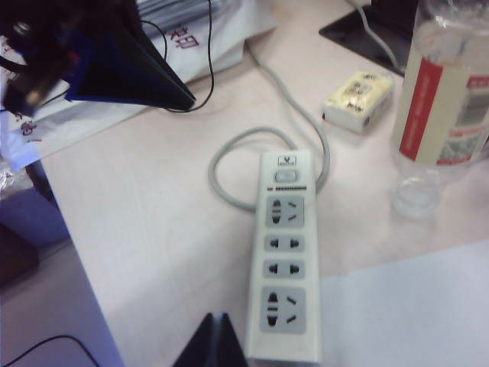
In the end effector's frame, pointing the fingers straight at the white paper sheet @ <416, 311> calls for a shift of 14.3 centimetres to the right and 15.7 centimetres down.
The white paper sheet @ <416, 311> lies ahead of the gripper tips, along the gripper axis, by 12.9 centimetres.
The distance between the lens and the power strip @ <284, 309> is 26.7 centimetres.
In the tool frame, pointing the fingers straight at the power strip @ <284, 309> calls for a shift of 3.4 centimetres to the right and 14.1 centimetres down.
